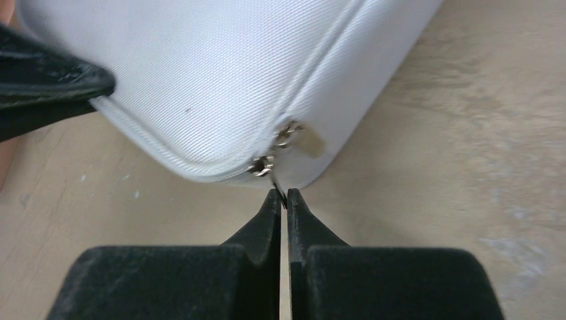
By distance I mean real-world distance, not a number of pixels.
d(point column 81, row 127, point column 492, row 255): 36.2 centimetres
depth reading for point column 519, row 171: 16.7 centimetres
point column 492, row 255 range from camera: 16.4 centimetres
